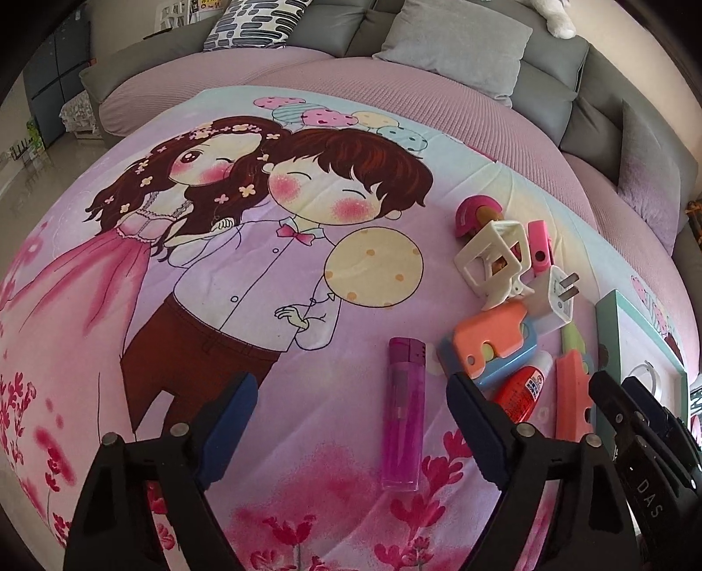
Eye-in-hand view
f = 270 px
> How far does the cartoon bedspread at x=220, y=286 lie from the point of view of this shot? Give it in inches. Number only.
5.7
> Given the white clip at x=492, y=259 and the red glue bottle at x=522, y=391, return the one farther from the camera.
white clip
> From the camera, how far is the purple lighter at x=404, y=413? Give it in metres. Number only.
0.122
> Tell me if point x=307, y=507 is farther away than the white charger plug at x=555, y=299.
No.
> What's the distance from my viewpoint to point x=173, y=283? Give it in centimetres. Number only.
14.0
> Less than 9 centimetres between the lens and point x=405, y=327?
No.
